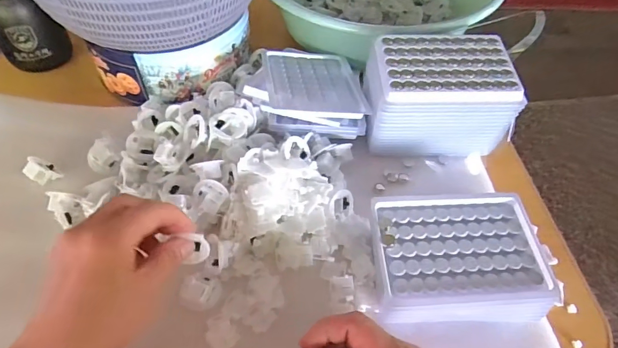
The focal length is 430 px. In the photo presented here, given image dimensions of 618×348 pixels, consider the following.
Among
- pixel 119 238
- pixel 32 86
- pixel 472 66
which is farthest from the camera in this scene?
pixel 32 86

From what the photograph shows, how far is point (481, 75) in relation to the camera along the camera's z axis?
1.263ft

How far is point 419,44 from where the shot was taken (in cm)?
41.3

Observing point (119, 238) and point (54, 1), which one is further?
point (54, 1)

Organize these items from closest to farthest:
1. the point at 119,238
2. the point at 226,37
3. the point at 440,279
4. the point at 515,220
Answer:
the point at 119,238 → the point at 440,279 → the point at 515,220 → the point at 226,37

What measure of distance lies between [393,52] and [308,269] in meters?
0.22

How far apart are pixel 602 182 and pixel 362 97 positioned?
1.33 m

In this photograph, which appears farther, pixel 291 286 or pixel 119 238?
pixel 291 286

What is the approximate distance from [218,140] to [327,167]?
0.10 metres

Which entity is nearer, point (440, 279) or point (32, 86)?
point (440, 279)

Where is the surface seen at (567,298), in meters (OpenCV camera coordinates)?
(0.223, 0.107, 0.358)

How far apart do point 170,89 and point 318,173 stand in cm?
20.5

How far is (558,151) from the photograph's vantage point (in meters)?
1.74

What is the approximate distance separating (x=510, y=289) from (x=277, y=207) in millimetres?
194

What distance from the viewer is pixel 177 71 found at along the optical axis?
46.3 cm

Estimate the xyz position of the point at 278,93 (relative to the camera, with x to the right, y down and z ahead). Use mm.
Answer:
(-29, -78, 416)

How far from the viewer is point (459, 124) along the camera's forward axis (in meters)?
0.41

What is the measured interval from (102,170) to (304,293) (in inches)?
9.20

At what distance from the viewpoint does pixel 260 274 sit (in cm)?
35.6

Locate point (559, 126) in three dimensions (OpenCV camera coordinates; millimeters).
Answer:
(1053, -200, 1772)

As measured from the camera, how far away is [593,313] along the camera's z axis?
348 mm

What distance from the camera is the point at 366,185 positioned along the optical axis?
421 mm

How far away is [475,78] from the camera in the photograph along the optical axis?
1.256 feet
